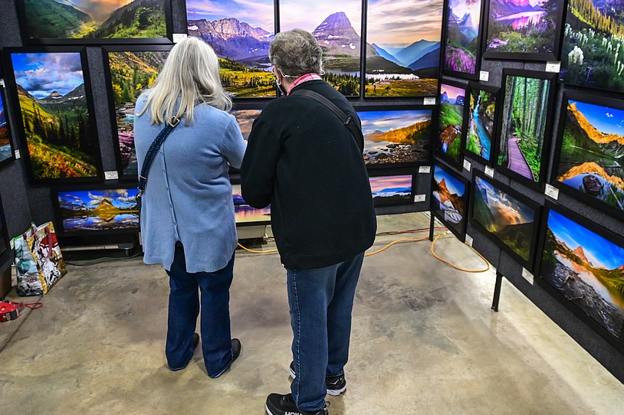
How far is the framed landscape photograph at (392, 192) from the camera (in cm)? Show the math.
Edges: (371, 190), (413, 190)
Actual size ≈ 34.2 cm
Size in pixels = 413 − 371 = 42 px
Focal length ≈ 430 px
Depth = focal length × actual size / size in pixels = 430 × 34.2 / 42 = 350.1 cm
